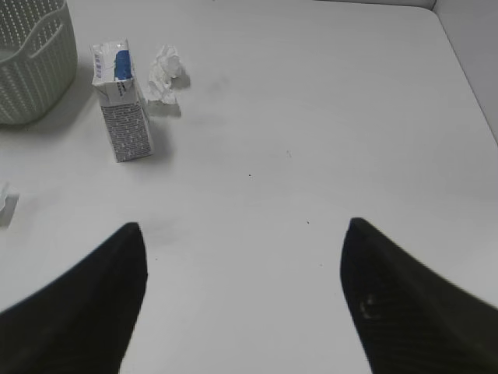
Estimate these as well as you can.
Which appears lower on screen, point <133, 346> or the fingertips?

Point <133, 346> is lower in the 2D image.

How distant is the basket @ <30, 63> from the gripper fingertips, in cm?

The basket @ <30, 63> is 34.0 centimeters away.

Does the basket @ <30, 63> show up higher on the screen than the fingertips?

Yes.

